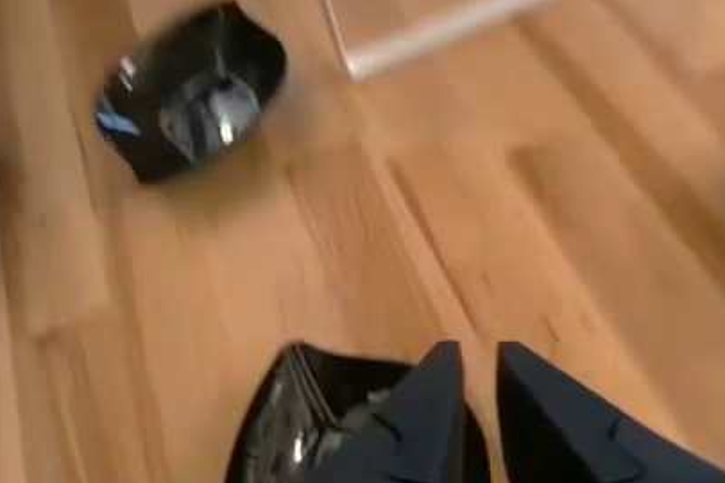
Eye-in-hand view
I'm about to grab the glossy black squarish plate at (194, 84). How wide is it?
A: 0.439 metres
B: 0.150 metres
C: 0.257 metres
D: 0.088 metres
Answer:
D
